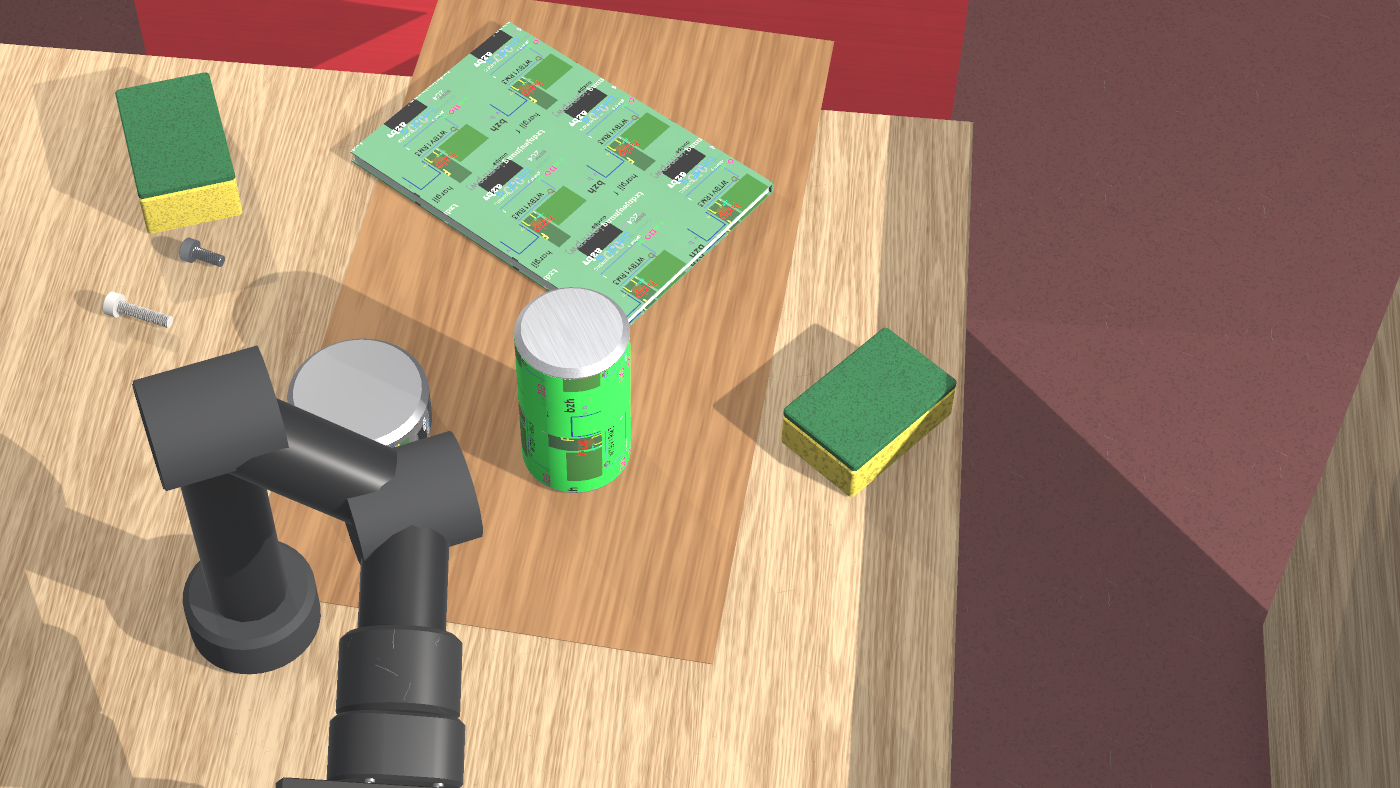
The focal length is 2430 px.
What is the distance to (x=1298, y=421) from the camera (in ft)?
7.46

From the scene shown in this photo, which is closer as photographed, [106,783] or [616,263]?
[106,783]

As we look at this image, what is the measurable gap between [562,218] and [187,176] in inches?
9.47

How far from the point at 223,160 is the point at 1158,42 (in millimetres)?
1300

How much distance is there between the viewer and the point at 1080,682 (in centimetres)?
210.2

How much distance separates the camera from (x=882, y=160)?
1626 millimetres

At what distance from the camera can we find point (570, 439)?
55.55 inches

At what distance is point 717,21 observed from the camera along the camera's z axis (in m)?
2.05

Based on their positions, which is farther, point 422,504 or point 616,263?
point 616,263

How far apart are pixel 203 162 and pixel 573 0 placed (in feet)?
1.85

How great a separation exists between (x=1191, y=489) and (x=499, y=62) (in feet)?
2.87

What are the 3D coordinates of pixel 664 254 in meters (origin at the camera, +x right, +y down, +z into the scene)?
(-0.023, -0.090, 1.560)

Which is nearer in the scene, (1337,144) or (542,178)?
(542,178)

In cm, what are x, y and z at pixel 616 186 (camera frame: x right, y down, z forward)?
(-5.5, -13.6, 159.4)

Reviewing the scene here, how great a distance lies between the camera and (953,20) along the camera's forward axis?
6.652ft

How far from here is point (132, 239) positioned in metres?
1.57

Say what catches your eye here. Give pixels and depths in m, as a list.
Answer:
- can (366,390): 1.459 m

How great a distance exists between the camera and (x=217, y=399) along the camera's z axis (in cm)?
116.3
